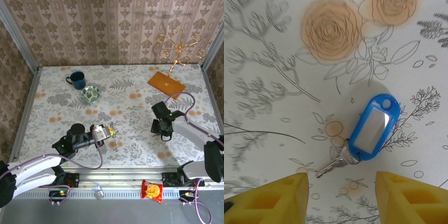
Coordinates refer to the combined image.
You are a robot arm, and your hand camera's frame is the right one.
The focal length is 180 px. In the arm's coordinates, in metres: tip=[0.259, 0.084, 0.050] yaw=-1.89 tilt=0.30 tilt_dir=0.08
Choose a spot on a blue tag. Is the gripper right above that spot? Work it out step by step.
Blue tag: pixel (371, 129)
Where the gripper would land: (347, 153)
Error right in the picture ≈ 0.016 m
Error up in the picture ≈ 0.018 m
Picture right, in the arm's axes = (cos(yaw), sin(yaw)) = (cos(-1.89), sin(-1.89)) = (-0.314, -0.949)
Picture up, in the arm's axes = (-sin(yaw), cos(yaw)) = (0.949, -0.314)
Move = error right × picture right + error up × picture up = 0.016 × (-0.314, -0.949) + 0.018 × (0.949, -0.314) = (0.012, -0.021) m
Goal = tip + move = (0.259, 0.084) + (0.012, -0.021) = (0.271, 0.063) m
Distance to move = √(0.012² + (-0.021)²) = 0.024 m
Lined up (within 0.02 m)? 0.024 ≥ 0.02, so no
